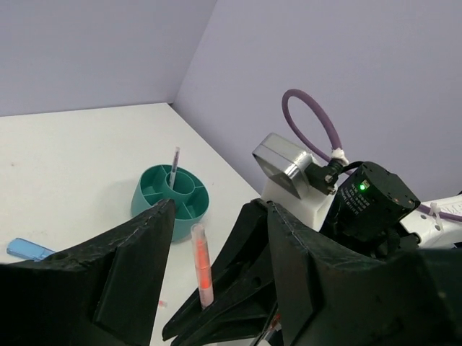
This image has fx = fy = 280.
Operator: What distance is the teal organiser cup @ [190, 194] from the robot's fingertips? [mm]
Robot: Around 412 mm to the teal organiser cup @ [190, 194].
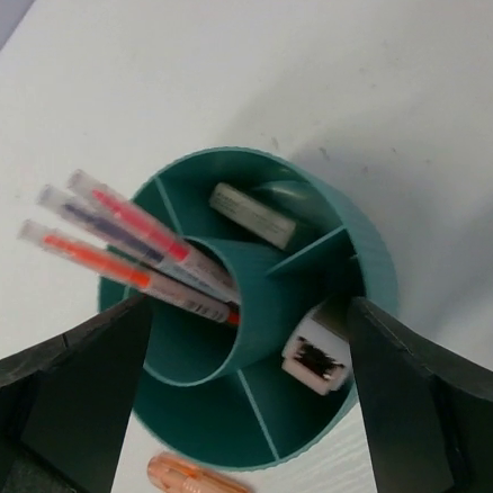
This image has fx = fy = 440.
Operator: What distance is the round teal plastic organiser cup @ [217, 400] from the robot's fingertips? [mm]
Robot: Around 133 mm to the round teal plastic organiser cup @ [217, 400].
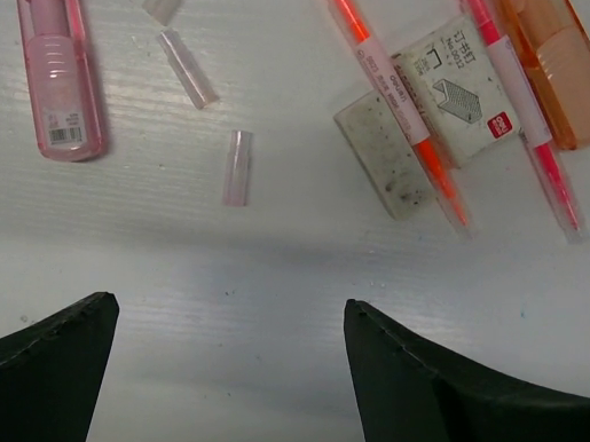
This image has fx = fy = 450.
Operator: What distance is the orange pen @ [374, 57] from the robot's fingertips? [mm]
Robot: Around 120 mm to the orange pen @ [374, 57].
